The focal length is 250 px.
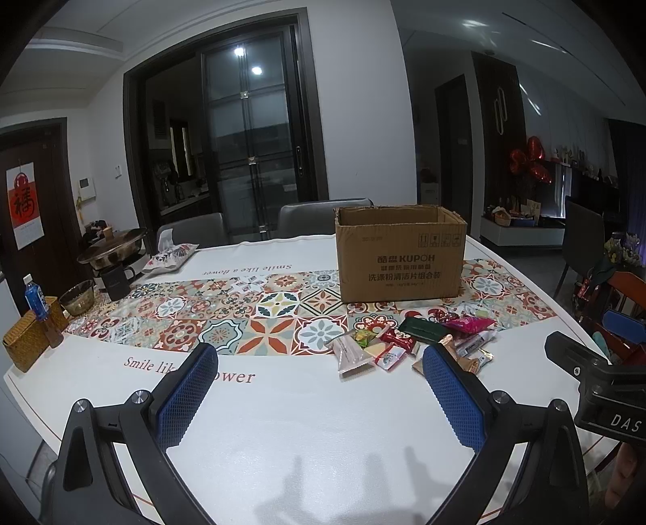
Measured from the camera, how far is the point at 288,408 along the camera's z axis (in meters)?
0.27

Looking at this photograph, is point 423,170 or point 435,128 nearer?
point 435,128

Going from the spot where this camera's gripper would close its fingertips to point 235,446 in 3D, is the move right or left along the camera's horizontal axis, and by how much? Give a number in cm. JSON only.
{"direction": "left", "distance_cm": 9.6}

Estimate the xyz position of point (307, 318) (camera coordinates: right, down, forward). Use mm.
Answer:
(-23, 77, 437)

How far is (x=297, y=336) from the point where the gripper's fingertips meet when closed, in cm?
27.4

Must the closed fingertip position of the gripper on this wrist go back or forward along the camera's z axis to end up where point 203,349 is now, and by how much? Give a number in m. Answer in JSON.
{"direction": "back", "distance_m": 0.034}

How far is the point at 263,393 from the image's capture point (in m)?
0.29

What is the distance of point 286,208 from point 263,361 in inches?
27.12

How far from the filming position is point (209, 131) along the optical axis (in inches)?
56.77

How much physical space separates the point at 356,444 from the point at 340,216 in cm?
43.2

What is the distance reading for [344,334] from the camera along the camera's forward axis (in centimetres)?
37.5

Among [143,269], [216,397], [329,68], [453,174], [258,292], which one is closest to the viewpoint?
[216,397]

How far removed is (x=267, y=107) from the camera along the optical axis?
4.518 feet

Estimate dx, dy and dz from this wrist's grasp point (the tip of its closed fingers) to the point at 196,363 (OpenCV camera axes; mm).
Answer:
(-50, 1, -43)

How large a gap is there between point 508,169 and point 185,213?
353.8 centimetres

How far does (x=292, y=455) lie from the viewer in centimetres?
21.2

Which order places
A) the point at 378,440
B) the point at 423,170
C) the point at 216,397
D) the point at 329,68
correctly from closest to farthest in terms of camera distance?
the point at 378,440 < the point at 216,397 < the point at 329,68 < the point at 423,170

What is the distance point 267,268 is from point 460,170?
312.7cm

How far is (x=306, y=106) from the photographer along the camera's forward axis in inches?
51.51

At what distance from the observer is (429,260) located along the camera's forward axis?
0.40m

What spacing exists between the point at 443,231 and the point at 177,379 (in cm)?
41.1

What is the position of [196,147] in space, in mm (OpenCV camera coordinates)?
(-1966, -2022, 3220)

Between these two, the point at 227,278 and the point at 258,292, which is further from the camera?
the point at 227,278

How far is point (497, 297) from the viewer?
0.41 meters

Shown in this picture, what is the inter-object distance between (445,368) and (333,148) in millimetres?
1556

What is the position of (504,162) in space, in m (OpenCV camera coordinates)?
(1.973, -1.198, 1.915)

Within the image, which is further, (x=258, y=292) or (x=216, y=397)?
(x=258, y=292)
